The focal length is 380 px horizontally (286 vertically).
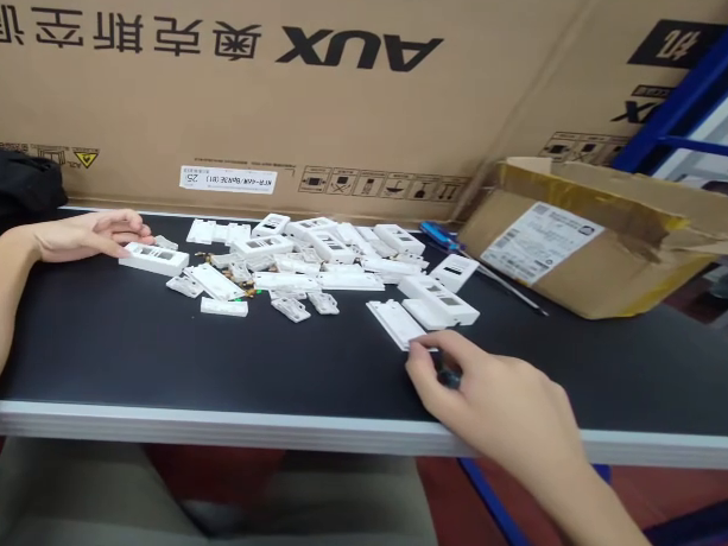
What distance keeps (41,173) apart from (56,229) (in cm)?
10.8

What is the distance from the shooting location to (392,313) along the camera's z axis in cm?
46.2

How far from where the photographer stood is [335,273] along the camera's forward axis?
1.629 ft

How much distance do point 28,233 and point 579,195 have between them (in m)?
0.599

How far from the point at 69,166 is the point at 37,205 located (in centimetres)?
14.8

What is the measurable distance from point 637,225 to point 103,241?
21.32 inches

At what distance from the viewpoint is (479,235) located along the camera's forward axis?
64.8 cm

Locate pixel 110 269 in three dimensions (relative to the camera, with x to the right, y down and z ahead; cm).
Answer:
(-27.2, 0.5, 36.7)

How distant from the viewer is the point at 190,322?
0.344 meters

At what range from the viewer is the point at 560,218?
1.871ft

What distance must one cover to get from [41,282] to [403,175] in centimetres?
53.4

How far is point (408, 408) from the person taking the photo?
1.167 ft

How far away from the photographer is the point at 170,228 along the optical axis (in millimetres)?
478

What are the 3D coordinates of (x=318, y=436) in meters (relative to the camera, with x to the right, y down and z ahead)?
(-0.038, 0.156, 0.318)

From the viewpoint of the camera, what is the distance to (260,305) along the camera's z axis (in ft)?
1.301

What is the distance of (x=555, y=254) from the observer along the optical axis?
1.910ft

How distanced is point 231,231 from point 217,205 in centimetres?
9.3

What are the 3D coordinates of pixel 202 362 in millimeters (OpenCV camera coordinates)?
(-129, 101, 313)
